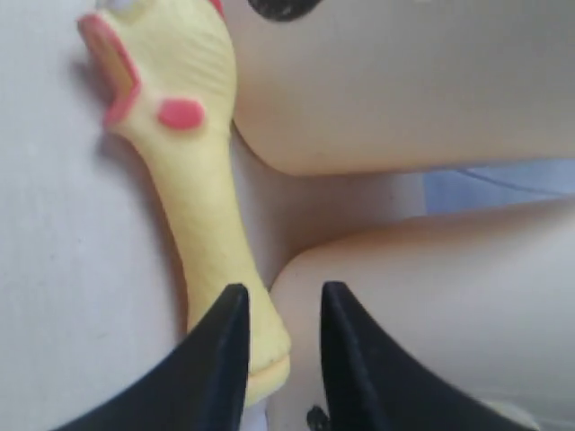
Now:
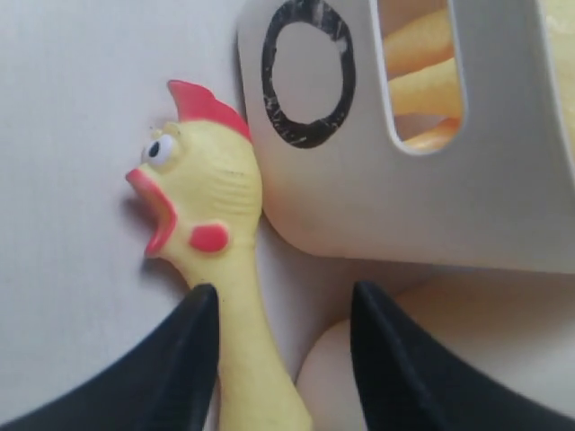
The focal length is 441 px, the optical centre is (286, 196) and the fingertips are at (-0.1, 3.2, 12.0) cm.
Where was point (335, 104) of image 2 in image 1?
out of view
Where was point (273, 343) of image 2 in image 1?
[249, 249]
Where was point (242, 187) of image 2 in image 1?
[220, 57]
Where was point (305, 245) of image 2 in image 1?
[277, 159]
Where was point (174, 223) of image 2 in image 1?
[139, 90]
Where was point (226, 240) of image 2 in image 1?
[202, 118]
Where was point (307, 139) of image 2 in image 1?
[292, 10]
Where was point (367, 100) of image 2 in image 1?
out of view
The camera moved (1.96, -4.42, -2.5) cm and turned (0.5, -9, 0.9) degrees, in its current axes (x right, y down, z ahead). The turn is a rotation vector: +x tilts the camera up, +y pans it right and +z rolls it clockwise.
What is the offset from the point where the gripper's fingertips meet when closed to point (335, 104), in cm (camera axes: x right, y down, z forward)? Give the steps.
Same point in image 1: out of view, so can't triangulate
Depth by eye ≈ 17.9 cm
Right of the camera = (x − centre x) × depth / focal length = (335 − 286) × 17.9 / 441 = 2.0 cm
Down from the camera = (y − centre y) × depth / focal length = (104 − 196) × 17.9 / 441 = -3.7 cm
From the fingertips = (right, down, depth) − fingertips = (2.0, -3.7, 17.9) − (-0.1, 3.2, 12.0) = (2.1, -6.9, 5.9) cm
Between the fingers? no
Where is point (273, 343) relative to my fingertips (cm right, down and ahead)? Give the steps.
Same point in image 1: (249, 249)
Lens distortion: small
Without the rotation = (249, 249) rotated by (-0.5, 9, -0.9) degrees = (319, 253)
Parallax in y = 253 − 343 = -90 px
Pixels from centre = 253 − 196 = 57 px
Depth = (focal length × move down − pixels from centre × move ahead) / parallax = (441 × (-4.42) − 57 × (-2.5)) / (-90) = (-1949.22 − (-142.5)) / (-90) = -1806.72 / (-90) = 20.1 cm
Right of the camera = (x − centre x) × depth / focal length = (273 − 286) × 20.1 / 441 = -0.6 cm
Down from the camera = (y − centre y) × depth / focal length = (343 − 196) × 20.1 / 441 = 6.7 cm
From the fingertips = (right, down, depth) − fingertips = (-0.6, 6.7, 20.1) − (-0.1, 3.2, 12.0) = (-0.5, 3.5, 8.1) cm
Between the fingers? no
